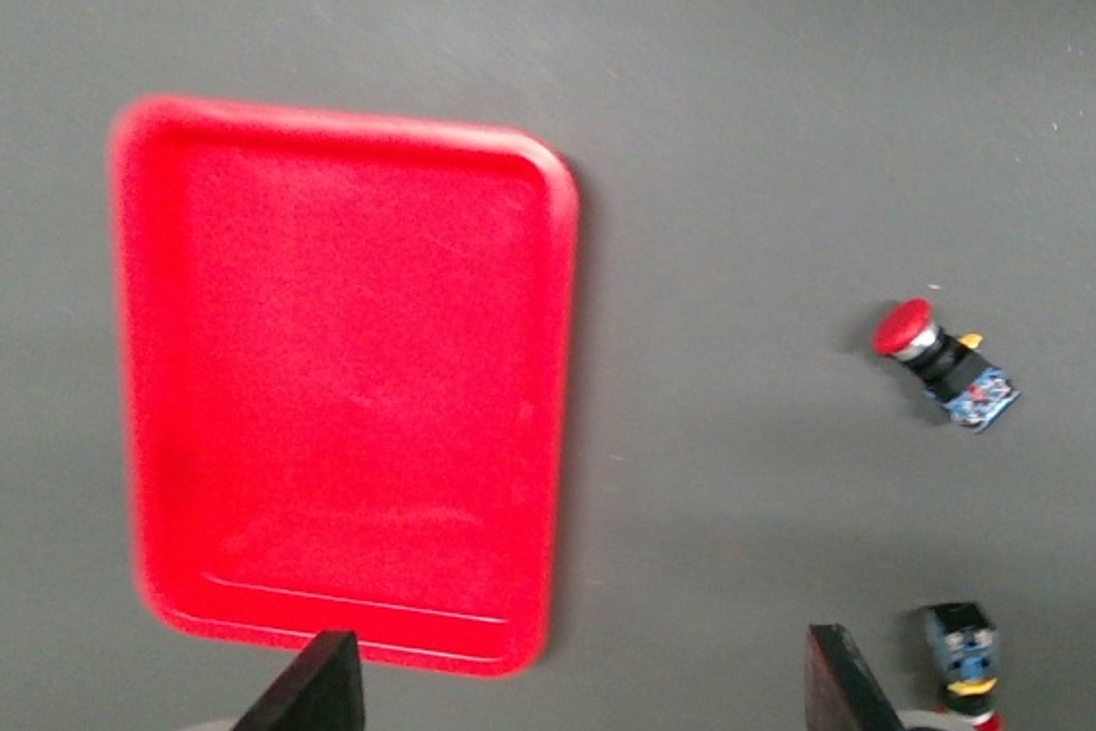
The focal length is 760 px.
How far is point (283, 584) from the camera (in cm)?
51.0
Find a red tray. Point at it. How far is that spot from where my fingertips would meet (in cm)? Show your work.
Where the fingertips would meet: at (586, 677), depth ≈ 16.4 cm
Red tray: at (346, 283), depth ≈ 46.1 cm
Forward = object depth - fingertip depth = 46.1 - 16.4 = 29.7 cm
Right of the fingertips ≈ -16.5 cm
Down from the fingertips ≈ -12.7 cm
Straight-line distance = √(forward² + right² + down²) = √(29.7² + (-16.5)² + (-12.7)²) = 36.3 cm
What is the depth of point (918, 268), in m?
0.43
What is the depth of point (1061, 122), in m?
0.41
